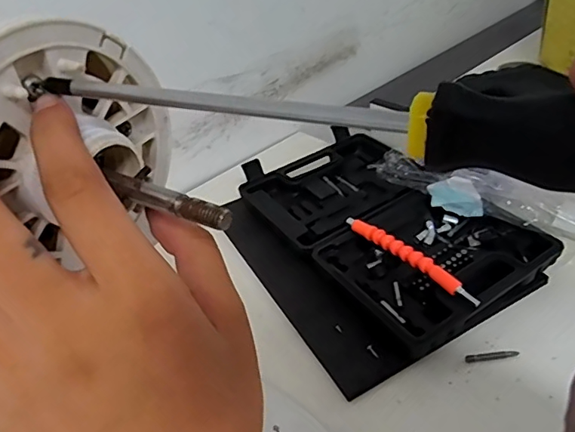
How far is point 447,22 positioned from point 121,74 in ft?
3.192

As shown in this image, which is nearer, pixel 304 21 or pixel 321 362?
pixel 321 362

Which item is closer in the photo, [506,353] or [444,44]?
[506,353]

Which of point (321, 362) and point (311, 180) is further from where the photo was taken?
point (311, 180)

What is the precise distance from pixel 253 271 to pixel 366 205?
163 mm

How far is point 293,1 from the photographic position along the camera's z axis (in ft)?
2.411

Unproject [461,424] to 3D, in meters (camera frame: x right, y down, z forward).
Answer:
(0.143, 0.171, 0.403)

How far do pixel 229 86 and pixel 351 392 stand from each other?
45.5cm

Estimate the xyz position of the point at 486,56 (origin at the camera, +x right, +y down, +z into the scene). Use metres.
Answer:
(0.425, -0.341, 1.052)

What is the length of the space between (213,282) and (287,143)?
640mm

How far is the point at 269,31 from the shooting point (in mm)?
725

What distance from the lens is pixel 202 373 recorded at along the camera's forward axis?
15.8 cm

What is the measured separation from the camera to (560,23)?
832 millimetres

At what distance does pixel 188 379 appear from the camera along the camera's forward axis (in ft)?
0.501

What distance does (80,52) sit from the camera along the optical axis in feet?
0.593

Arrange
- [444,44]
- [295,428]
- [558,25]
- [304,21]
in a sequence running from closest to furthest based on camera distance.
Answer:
[295,428] → [304,21] → [558,25] → [444,44]

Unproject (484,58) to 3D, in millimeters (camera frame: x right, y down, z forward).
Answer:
(423, -339, 1059)

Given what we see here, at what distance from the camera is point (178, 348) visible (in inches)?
5.93

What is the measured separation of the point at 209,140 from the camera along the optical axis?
29.01 inches

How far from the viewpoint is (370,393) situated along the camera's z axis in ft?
1.429

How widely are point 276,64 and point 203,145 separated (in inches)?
6.49

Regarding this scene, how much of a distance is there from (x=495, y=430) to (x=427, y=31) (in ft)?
2.684

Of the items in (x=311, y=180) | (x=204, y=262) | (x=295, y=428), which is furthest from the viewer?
(x=311, y=180)
